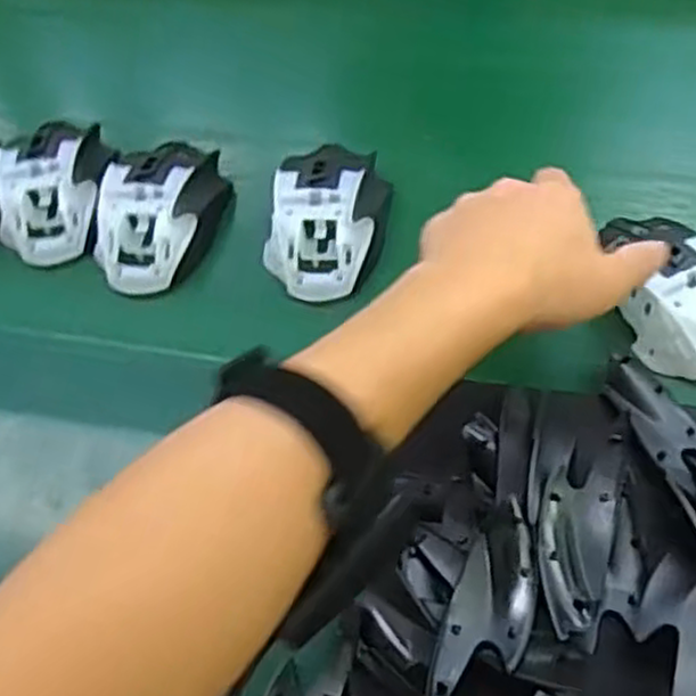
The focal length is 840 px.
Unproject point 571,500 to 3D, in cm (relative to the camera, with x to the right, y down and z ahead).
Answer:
(9.9, 6.8, 36.7)

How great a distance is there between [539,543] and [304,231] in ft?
0.751

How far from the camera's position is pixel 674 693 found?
0.996 ft

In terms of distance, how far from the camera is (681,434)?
393 mm

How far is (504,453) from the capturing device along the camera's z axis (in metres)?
0.385

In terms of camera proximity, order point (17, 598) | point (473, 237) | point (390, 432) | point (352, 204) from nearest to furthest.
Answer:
point (17, 598) → point (390, 432) → point (473, 237) → point (352, 204)

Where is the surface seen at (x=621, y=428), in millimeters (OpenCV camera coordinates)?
(131, 39, 395)

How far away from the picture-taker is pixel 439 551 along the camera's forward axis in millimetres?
373

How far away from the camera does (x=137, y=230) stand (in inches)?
20.00

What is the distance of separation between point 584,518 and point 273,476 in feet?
0.551

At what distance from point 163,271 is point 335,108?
2.353ft

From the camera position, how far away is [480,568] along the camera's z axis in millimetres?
356

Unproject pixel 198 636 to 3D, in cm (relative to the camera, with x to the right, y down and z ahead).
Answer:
(-4.4, 8.5, 24.7)

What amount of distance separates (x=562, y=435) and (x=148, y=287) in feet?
0.850

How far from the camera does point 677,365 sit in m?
0.425

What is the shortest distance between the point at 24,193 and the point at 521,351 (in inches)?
12.44

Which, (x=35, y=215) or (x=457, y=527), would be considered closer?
(x=457, y=527)

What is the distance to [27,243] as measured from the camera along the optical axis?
520 mm

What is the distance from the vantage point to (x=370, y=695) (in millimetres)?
348

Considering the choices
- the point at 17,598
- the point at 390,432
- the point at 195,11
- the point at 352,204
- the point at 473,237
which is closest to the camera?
the point at 17,598

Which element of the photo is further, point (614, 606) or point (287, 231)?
point (287, 231)

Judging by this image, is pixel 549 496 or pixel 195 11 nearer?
pixel 549 496

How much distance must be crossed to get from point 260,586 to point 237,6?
90.4cm
